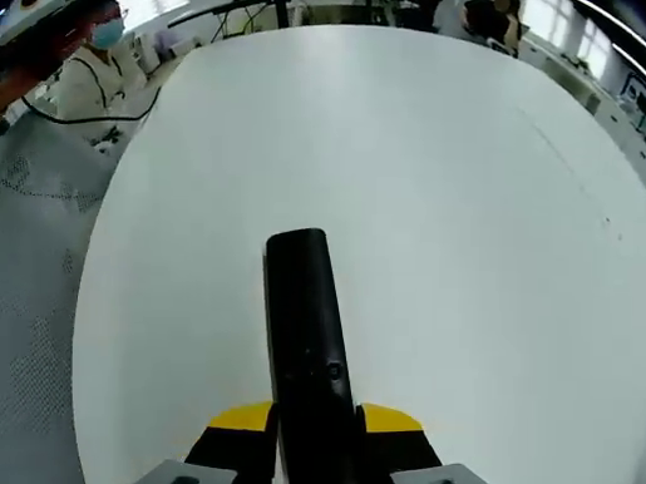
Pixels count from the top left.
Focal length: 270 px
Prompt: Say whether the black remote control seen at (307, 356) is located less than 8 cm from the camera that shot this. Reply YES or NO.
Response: NO.

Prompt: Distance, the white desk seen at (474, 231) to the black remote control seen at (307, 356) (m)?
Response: About 0.149 m.

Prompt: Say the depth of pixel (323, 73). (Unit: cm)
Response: About 31.8 cm.

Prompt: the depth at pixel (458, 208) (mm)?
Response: About 187 mm.

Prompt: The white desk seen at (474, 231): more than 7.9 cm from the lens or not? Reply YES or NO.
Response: YES.

